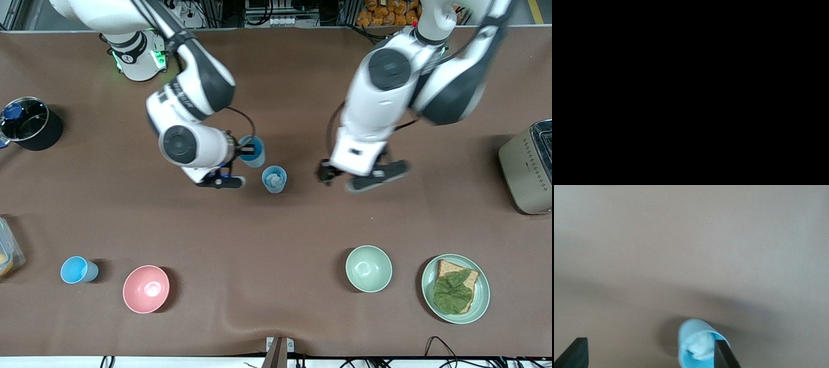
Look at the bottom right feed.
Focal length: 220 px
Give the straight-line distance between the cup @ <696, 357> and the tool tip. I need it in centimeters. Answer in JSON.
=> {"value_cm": 20.2}
